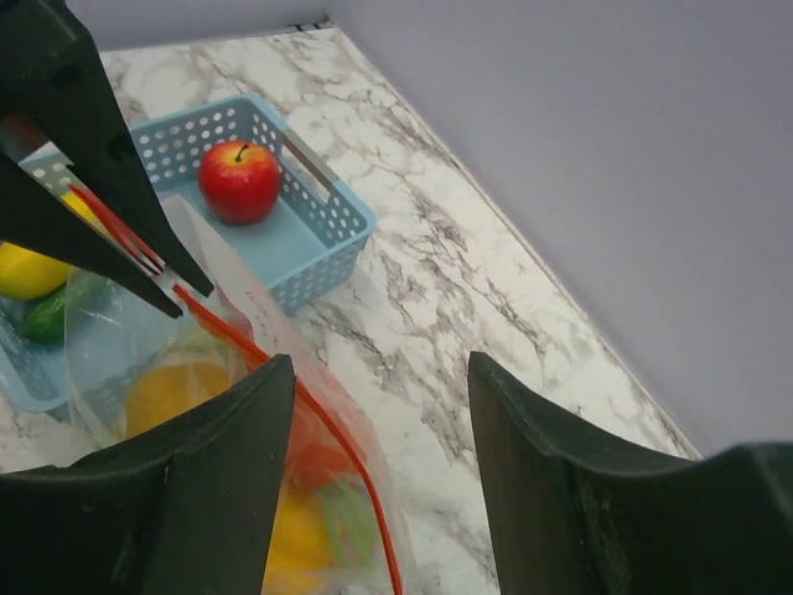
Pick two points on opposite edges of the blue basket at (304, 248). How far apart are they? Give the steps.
Actual size ≈ 22.2 cm
Edges: (178, 113), (344, 279)
Size in the image = √((344 - 178)² + (279 - 113)²) = 235 px
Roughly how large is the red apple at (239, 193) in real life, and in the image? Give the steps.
Actual size ≈ 8.1 cm
Edges: (239, 140), (239, 224)
Size in the image = 224 - 140 = 84 px
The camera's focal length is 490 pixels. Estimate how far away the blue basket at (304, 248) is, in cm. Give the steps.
Depth = focal length × actual size / size in the image = 490 × 22.2 / 235 = 46.3 cm
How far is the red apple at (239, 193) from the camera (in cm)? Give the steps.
Depth = focal length × actual size / size in the image = 490 × 8.1 / 84 = 47.2 cm
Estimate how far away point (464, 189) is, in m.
0.617
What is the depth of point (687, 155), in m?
0.411
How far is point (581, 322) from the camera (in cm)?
54.5
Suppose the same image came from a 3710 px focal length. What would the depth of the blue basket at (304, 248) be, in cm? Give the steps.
Depth = focal length × actual size / size in the image = 3710 × 22.2 / 235 = 350.5 cm
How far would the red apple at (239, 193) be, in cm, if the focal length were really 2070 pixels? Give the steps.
Depth = focal length × actual size / size in the image = 2070 × 8.1 / 84 = 199.6 cm
